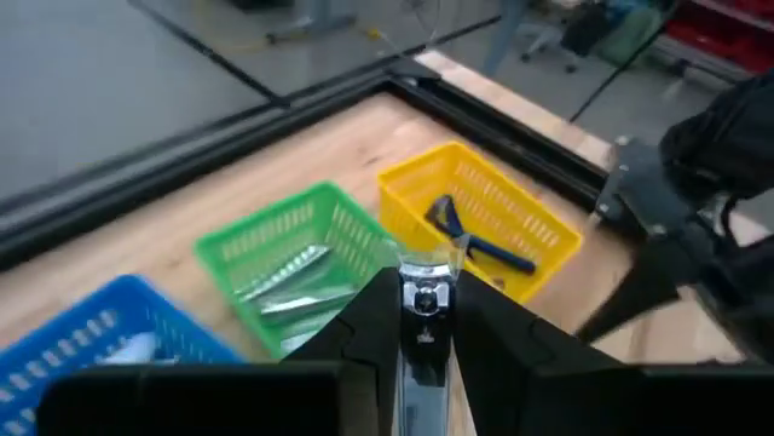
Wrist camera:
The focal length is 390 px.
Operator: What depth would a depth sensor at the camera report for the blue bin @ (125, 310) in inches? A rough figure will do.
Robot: 9 inches
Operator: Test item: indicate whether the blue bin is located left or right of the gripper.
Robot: left
